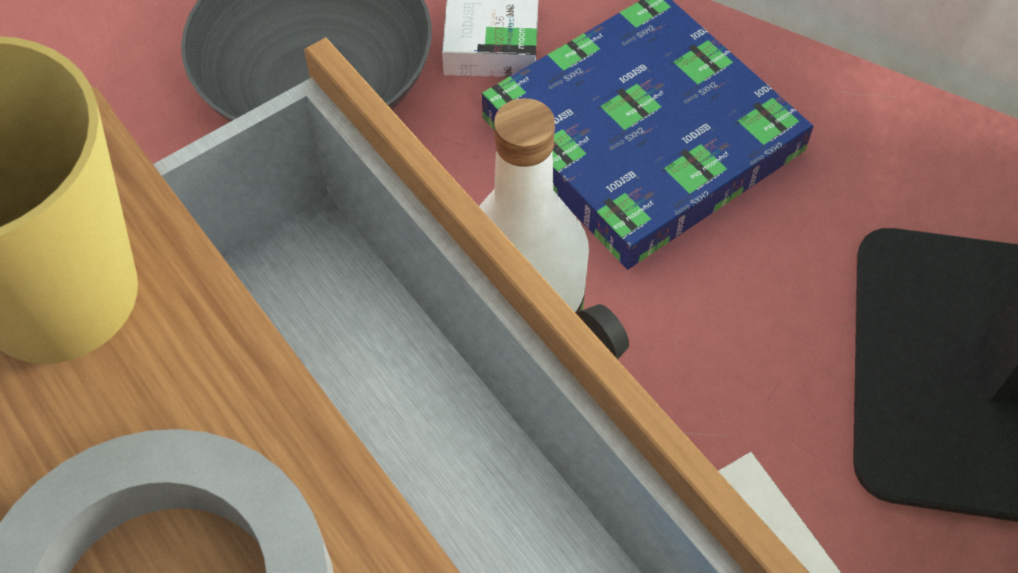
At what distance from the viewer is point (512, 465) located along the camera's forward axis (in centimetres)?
56.3

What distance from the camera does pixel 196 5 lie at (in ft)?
3.204

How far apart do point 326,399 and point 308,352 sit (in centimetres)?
14.4

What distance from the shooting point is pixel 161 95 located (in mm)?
1005

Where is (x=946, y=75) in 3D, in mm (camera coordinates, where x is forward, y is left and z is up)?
(1027, -366, 177)

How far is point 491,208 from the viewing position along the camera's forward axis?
66.3 cm

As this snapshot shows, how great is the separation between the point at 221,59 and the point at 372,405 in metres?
0.509

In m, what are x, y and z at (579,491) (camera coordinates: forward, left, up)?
(0.549, -0.032, -0.092)

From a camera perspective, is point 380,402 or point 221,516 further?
point 380,402

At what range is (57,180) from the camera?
464 millimetres

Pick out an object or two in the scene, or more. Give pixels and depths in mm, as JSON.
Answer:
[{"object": "bowl", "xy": [274, 37], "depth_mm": 1026}]

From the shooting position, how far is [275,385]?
45.6 centimetres

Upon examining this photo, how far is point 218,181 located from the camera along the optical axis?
1.893 feet

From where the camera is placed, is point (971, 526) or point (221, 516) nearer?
point (221, 516)

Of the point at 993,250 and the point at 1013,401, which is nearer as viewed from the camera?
the point at 1013,401

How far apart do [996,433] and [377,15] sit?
580 mm

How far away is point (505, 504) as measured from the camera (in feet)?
1.815

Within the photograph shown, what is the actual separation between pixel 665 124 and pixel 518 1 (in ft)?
0.572
